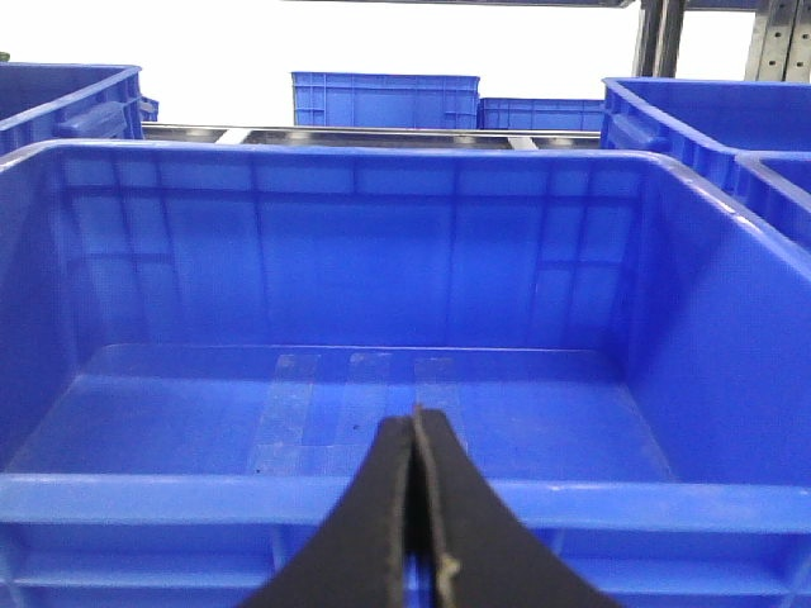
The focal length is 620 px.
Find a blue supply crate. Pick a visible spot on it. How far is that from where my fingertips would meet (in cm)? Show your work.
Where the fingertips would meet: at (414, 459), depth ~ 11.7 cm
Blue supply crate: at (327, 98), depth ~ 122.8 cm
Forward = object depth - fingertip depth = 122.8 - 11.7 = 111.1 cm
Right of the fingertips ~ -16.4 cm
Down from the fingertips ~ -41.2 cm
Straight-line distance = sqrt(forward**2 + right**2 + down**2) = sqrt(111.1**2 + (-16.4)**2 + (-41.2)**2) = 119.6 cm
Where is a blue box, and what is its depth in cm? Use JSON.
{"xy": [657, 123], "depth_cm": 52.2}
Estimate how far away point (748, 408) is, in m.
0.298
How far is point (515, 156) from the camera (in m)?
0.410
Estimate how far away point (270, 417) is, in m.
0.408
